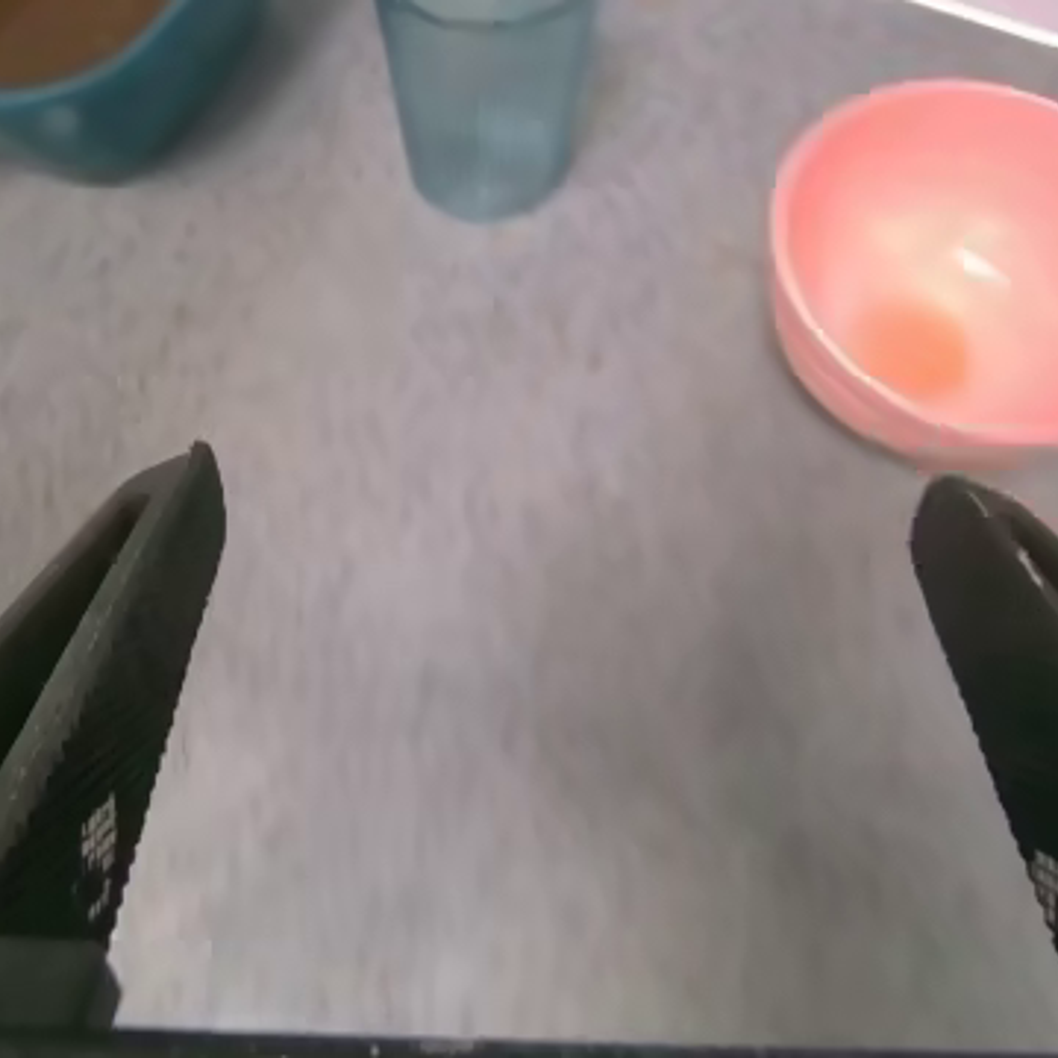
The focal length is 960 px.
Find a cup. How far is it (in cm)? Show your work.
Position in the image: (486, 95)
Edge pixels: (398, 111), (580, 111)
Size in pixels = 580 - 398 = 182 px
Actual size: about 7.2 cm
Depth = focal length * actual size / size in pixels = 960 * 7.2 / 182 = 38.0 cm
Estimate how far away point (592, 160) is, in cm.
43.4
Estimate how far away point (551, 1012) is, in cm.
30.8
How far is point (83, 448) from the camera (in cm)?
38.3
